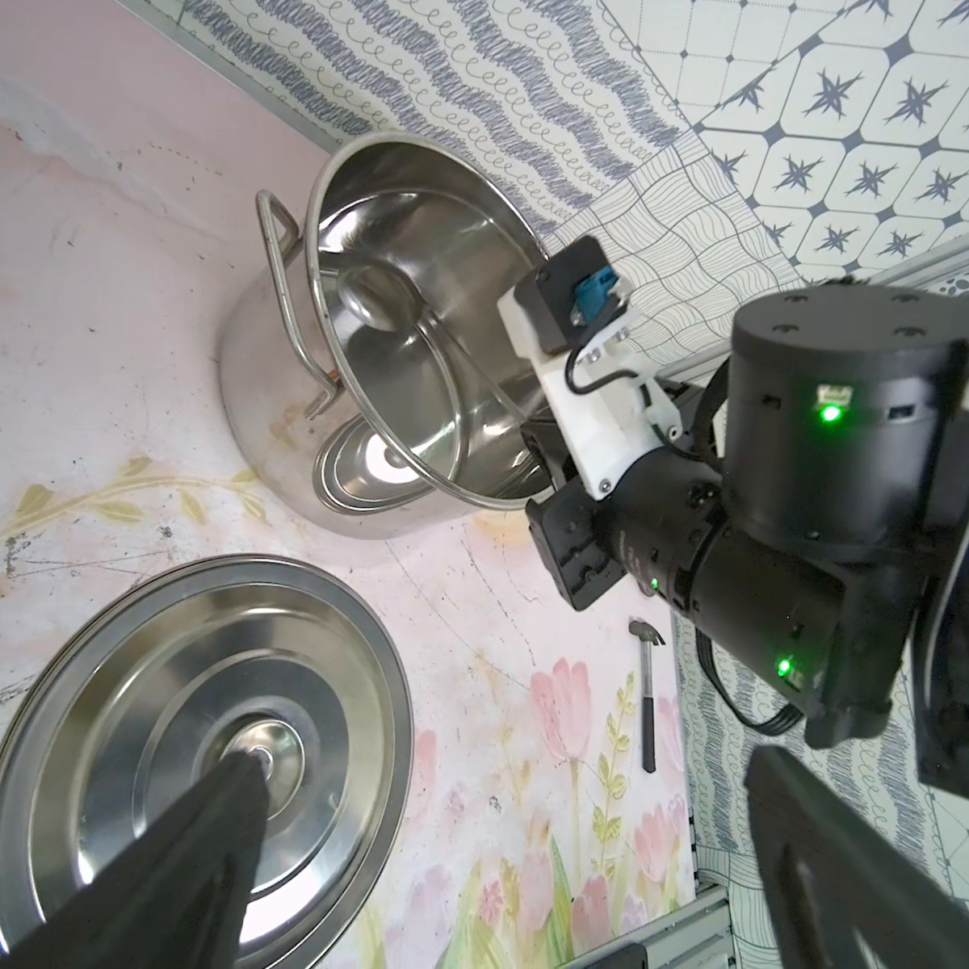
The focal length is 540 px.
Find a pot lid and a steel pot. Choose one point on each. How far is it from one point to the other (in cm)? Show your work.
Pot lid: pixel (237, 654), depth ≈ 37.2 cm
Steel pot: pixel (324, 341), depth ≈ 29.3 cm
Gap across the image ≈ 20.2 cm
Depth gap = 37.2 − 29.3 = 7.9 cm
Straight-line distance = √(gap across the image² + depth gap²) = √(20.2² + 7.9²) = 21.7 cm
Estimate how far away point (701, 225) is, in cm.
69.2
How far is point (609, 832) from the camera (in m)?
0.608
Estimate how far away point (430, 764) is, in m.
0.471
